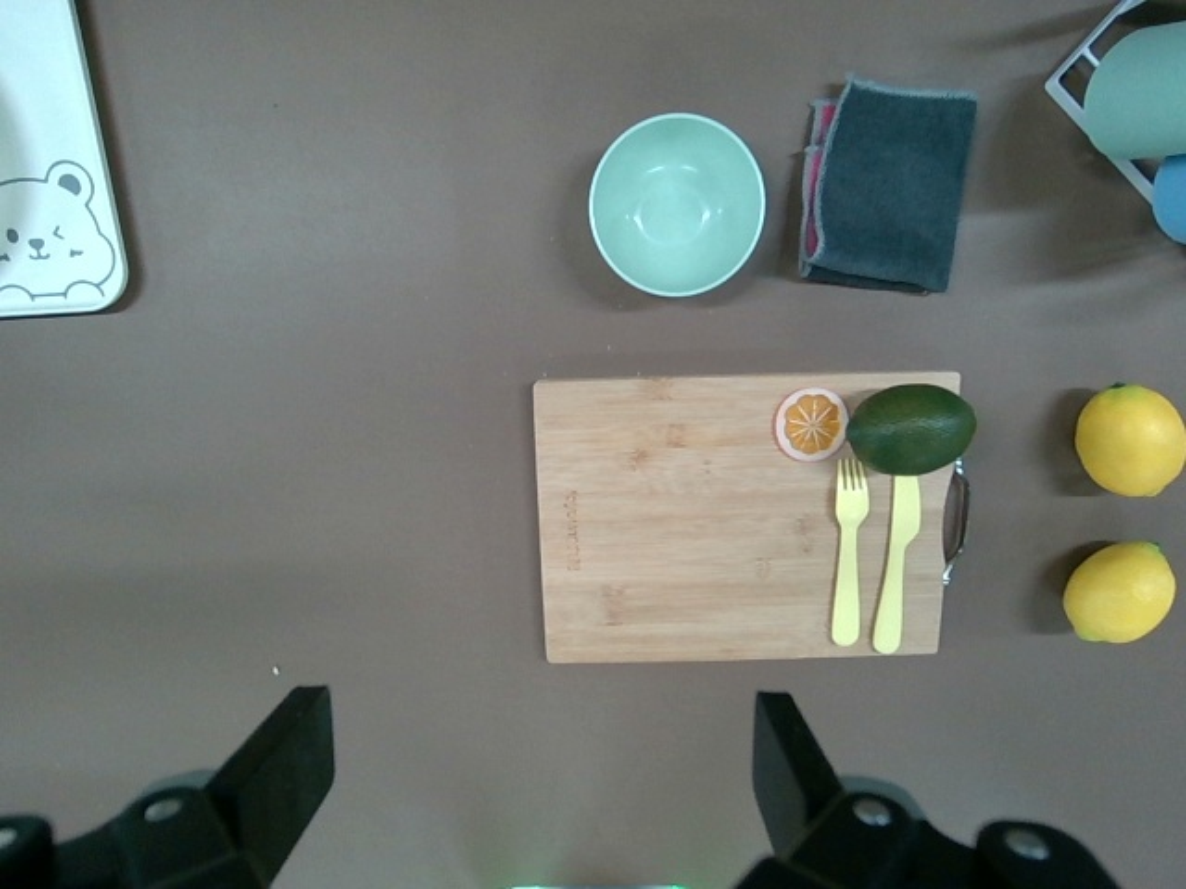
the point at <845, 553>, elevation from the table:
17 mm
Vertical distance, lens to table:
564 mm
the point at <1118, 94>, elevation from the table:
71 mm
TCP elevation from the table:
417 mm
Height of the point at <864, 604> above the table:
16 mm
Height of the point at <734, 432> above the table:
16 mm
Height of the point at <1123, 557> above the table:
38 mm
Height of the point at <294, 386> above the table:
0 mm
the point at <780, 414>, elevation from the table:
18 mm
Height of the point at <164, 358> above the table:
0 mm
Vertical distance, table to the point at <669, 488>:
16 mm
